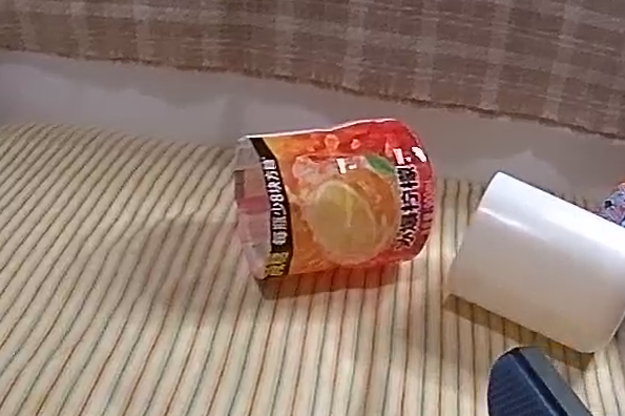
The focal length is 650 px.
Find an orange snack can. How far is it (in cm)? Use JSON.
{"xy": [344, 196], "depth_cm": 32.6}
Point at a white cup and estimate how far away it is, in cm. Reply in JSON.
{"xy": [542, 263], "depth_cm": 29.7}
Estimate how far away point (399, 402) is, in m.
0.289
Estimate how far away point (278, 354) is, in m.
0.316
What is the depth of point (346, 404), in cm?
28.8
